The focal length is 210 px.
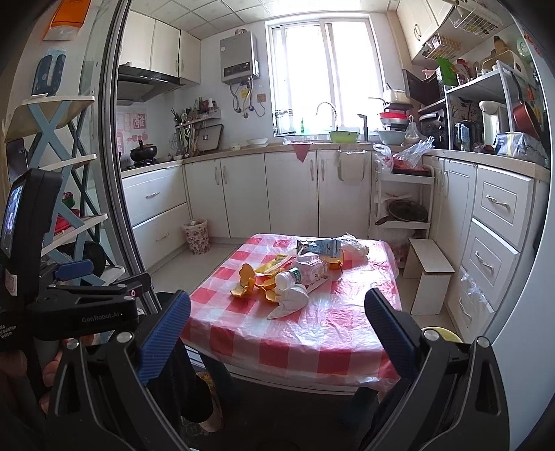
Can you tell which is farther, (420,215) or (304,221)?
(304,221)

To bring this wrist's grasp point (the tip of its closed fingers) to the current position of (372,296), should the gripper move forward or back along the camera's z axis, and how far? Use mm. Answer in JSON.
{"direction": "back", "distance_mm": 26}

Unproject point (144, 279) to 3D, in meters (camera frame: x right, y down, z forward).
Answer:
(-0.118, 0.041, 0.160)

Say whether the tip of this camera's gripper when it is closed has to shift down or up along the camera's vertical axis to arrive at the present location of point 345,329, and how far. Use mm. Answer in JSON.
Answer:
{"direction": "down", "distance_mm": 146}

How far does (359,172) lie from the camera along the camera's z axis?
1.19 meters

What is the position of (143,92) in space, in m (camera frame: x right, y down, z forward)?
(-1.204, -1.255, 1.318)

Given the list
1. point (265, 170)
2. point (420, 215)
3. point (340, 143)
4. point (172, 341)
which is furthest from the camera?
point (265, 170)

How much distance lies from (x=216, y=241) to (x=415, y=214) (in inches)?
60.70

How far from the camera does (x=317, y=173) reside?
1369mm

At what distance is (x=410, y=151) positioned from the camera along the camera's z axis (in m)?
1.00

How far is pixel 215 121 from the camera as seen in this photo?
6.210ft

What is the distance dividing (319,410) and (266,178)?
54.79 inches

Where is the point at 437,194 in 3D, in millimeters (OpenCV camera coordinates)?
(902, -214, 938)

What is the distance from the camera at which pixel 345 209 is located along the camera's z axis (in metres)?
1.40

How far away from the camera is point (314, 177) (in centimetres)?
138.5

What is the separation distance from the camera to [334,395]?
0.56 m

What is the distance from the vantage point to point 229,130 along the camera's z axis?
191.8 centimetres

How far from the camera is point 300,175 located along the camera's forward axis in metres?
1.41

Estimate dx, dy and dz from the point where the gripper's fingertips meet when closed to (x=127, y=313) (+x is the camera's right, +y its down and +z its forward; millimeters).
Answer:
(-93, 13, -29)

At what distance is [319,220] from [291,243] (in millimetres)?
785

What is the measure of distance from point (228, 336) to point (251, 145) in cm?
163.7

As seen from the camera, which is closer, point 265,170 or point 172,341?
point 172,341

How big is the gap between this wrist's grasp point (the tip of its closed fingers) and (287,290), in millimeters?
334

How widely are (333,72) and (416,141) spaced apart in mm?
1059

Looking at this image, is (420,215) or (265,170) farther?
(265,170)

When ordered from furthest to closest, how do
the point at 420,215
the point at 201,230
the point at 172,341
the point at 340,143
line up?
1. the point at 201,230
2. the point at 340,143
3. the point at 420,215
4. the point at 172,341

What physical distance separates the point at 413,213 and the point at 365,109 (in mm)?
1053
